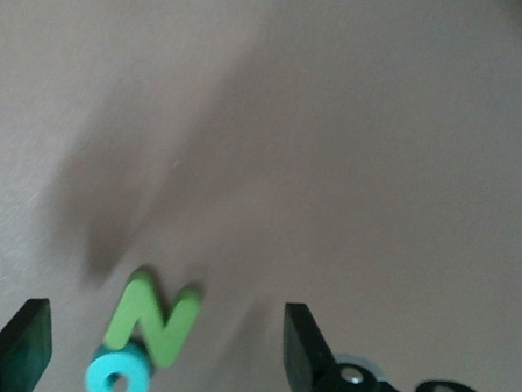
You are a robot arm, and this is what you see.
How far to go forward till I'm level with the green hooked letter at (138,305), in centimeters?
0.8 centimeters
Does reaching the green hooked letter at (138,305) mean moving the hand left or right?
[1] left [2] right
1
